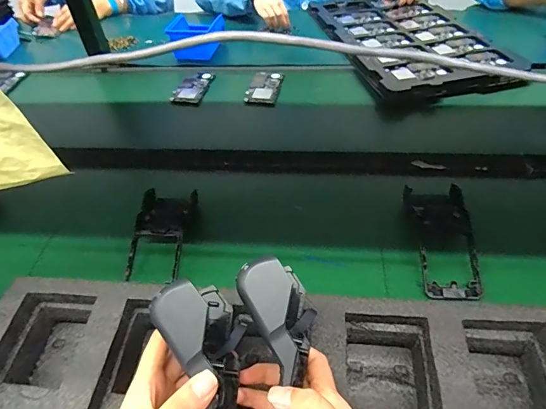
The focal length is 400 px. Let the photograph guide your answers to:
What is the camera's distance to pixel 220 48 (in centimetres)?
102.8

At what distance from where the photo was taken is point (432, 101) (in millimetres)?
810

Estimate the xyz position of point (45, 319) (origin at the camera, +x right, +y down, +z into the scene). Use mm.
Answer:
(-266, 135, 465)

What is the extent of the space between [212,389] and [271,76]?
0.756 meters

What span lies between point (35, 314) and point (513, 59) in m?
0.981

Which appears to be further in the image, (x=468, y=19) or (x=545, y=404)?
(x=468, y=19)

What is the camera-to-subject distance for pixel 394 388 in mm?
419

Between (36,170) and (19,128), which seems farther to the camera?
(36,170)

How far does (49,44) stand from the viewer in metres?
1.134

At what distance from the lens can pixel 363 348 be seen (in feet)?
1.463

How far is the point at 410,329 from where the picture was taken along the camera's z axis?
16.42 inches

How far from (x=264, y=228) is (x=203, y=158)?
0.535 ft

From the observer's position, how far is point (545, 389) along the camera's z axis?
384 millimetres

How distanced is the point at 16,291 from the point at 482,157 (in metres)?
0.696

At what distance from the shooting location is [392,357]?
1.442 feet

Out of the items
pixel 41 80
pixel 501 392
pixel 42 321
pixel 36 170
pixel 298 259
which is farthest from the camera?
pixel 41 80

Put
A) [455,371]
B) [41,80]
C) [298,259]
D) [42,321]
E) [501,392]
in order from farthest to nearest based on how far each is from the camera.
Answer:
[41,80] → [298,259] → [42,321] → [501,392] → [455,371]

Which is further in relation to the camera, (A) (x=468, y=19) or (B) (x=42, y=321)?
(A) (x=468, y=19)

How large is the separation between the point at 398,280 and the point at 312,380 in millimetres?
263

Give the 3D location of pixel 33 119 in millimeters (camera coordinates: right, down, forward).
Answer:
(-506, -179, 840)

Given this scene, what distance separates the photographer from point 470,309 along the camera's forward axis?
39.7 centimetres

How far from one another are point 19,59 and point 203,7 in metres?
0.532

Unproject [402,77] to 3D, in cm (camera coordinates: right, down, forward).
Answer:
(27.2, -26.7, 83.5)
